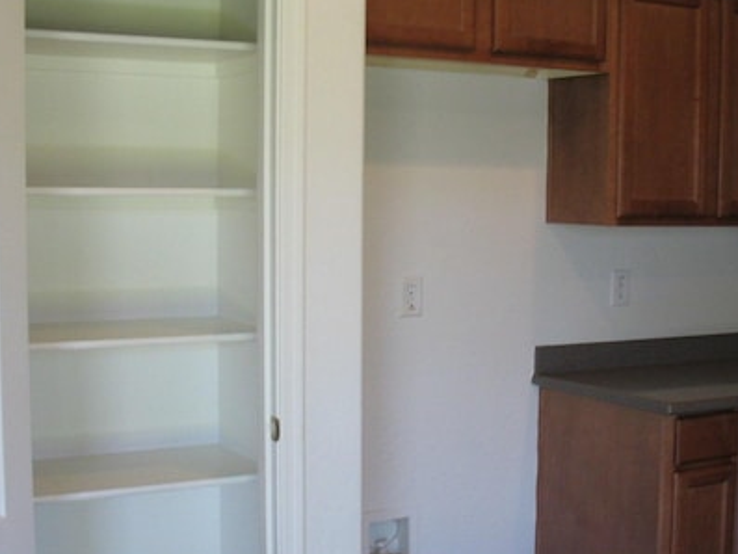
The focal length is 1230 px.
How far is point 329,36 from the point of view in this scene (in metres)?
2.66

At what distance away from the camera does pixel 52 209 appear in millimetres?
2986

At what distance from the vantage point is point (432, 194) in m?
3.47

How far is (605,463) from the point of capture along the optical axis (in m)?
3.41

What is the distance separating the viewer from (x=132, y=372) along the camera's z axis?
309 cm

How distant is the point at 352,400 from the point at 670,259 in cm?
155

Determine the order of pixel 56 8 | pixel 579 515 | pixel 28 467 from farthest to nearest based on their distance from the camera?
pixel 579 515, pixel 56 8, pixel 28 467

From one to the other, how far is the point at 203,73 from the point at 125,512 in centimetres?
112

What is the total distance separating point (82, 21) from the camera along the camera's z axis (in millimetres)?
3004

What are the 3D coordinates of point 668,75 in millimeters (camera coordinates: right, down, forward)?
(840, -567, 3408)

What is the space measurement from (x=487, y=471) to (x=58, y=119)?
1.59 metres

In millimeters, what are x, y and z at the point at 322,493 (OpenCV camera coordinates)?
(-104, 486, 2747)

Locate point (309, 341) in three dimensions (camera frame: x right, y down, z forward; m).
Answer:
(-0.13, 0.14, 2.69)

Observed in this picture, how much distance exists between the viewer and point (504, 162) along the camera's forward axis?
3577 millimetres

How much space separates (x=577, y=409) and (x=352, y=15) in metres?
1.43

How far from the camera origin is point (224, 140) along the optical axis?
3.11 metres

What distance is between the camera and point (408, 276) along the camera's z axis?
3446 mm

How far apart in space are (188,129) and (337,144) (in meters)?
0.59

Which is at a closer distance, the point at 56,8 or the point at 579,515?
the point at 56,8

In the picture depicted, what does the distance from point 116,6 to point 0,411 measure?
1155 millimetres

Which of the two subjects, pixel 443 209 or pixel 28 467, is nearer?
pixel 28 467

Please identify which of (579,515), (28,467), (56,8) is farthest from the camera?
(579,515)
